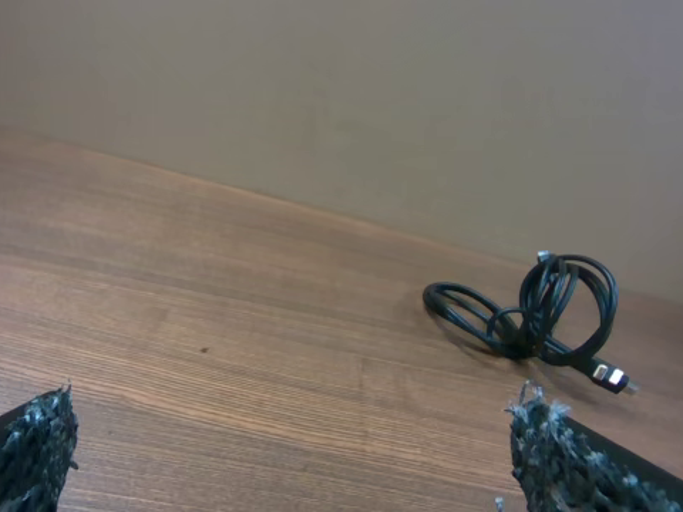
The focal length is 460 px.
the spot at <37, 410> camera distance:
78 millimeters
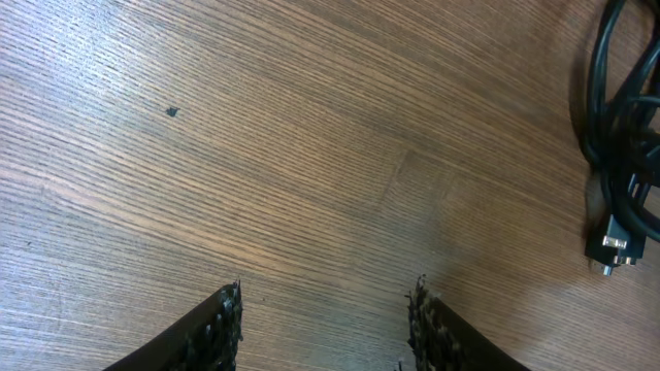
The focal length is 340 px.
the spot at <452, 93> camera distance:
201 millimeters
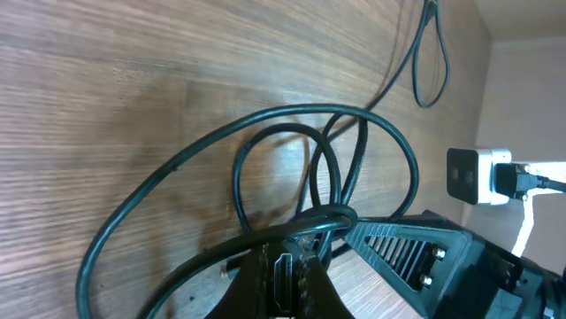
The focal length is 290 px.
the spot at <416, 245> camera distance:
197 millimeters
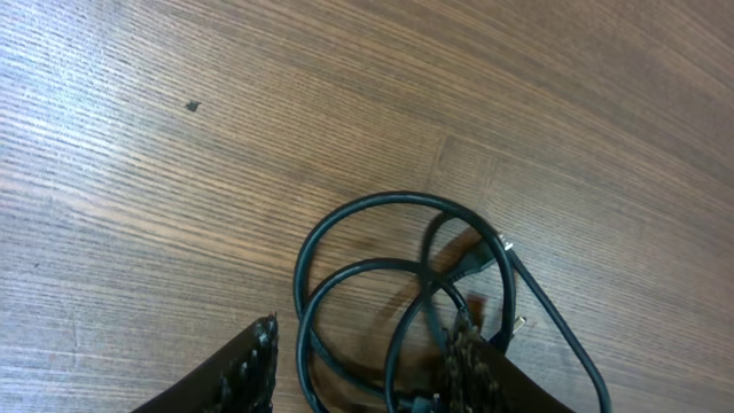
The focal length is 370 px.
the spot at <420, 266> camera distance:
205 millimeters
